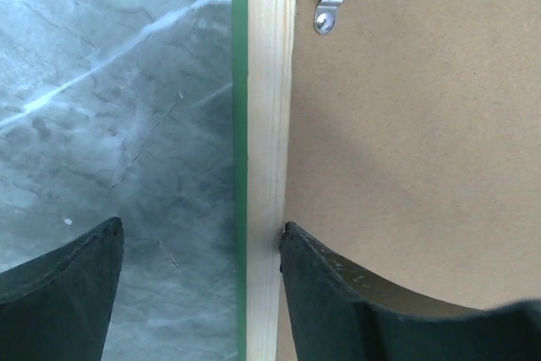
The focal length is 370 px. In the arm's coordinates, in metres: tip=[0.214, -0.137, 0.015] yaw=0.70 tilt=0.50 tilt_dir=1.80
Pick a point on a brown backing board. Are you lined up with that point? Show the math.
Brown backing board: at (434, 148)
Going straight down, the gripper lands at: (197, 215)
Gap right in the image ≈ 0.096 m
Gap up in the image ≈ 0.030 m
Image right, in the arm's axes = (cos(yaw), sin(yaw)) = (cos(0.70), sin(0.70)) = (0.765, 0.644)
Image up, in the arm's axes = (-sin(yaw), cos(yaw)) = (-0.644, 0.765)
Move = gap right × image right + gap up × image up = 0.096 × (0.765, 0.644) + 0.030 × (-0.644, 0.765) = (0.054, 0.085) m
New position = tip + move = (0.214, -0.137) + (0.054, 0.085) = (0.268, -0.052) m
Length of the move = √(0.054² + 0.085²) = 0.101 m
Lined up (within 0.02 m)? 0.101 ≥ 0.02, so no
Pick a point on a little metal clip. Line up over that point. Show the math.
Little metal clip: at (329, 4)
Going straight down, the gripper lands at: (197, 215)
Gap right in the image ≈ 0.043 m
Gap up in the image ≈ 0.082 m
Image right, in the arm's axes = (cos(yaw), sin(yaw)) = (cos(0.70), sin(0.70)) = (0.765, 0.644)
Image up, in the arm's axes = (-sin(yaw), cos(yaw)) = (-0.644, 0.765)
Move = gap right × image right + gap up × image up = 0.043 × (0.765, 0.644) + 0.082 × (-0.644, 0.765) = (-0.020, 0.090) m
New position = tip + move = (0.214, -0.137) + (-0.020, 0.090) = (0.194, -0.047) m
Length of the move = √((-0.020)² + 0.090²) = 0.092 m
Lined up before the move (within 0.02 m)? 0.092 ≥ 0.02, so no
